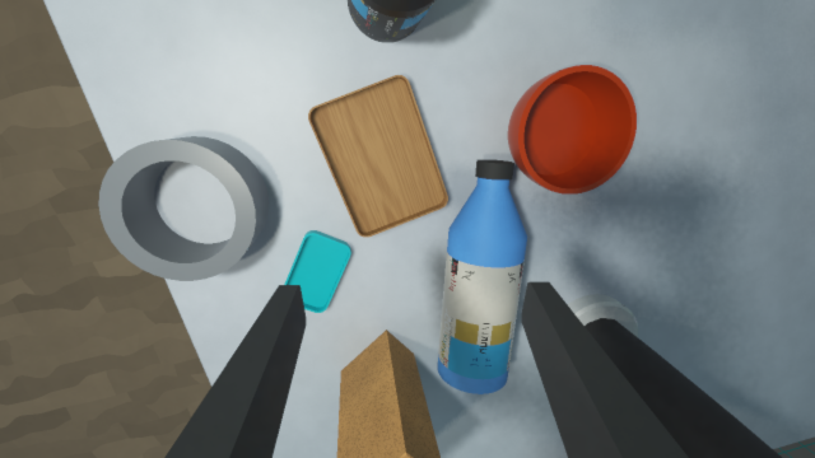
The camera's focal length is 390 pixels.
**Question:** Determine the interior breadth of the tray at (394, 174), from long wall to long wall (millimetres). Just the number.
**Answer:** 82

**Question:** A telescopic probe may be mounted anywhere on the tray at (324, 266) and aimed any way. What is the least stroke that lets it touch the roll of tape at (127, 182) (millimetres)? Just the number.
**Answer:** 34

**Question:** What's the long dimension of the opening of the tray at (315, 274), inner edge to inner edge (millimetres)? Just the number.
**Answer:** 67

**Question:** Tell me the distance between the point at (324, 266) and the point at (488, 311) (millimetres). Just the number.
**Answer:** 150

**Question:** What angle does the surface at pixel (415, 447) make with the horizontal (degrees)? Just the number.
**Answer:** 90

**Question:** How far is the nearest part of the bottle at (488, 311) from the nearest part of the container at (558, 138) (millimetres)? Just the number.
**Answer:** 5

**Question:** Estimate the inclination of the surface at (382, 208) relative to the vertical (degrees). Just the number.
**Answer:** 90

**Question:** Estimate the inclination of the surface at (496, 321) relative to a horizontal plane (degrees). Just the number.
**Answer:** 7

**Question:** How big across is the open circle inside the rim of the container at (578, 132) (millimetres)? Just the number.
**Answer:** 91

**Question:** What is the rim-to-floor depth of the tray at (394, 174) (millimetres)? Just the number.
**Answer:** 11

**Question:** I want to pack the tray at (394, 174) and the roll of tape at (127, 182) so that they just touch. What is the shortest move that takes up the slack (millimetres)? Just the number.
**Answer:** 55

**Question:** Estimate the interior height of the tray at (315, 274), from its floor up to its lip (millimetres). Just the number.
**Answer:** 8

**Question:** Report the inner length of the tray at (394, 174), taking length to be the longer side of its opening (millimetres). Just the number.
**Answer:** 113

